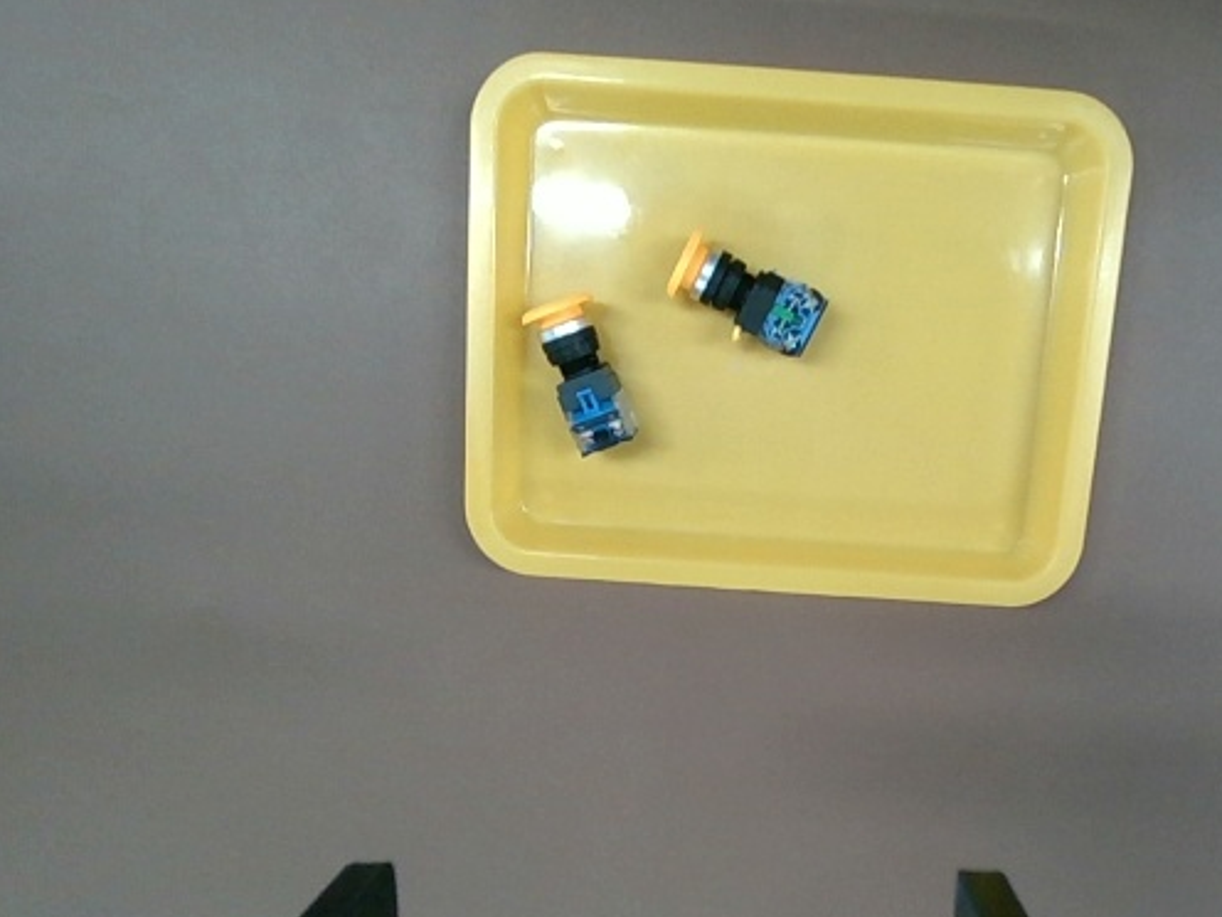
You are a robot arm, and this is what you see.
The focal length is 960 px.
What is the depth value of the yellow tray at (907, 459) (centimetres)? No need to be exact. 53
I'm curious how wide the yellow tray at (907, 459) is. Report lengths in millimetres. 336
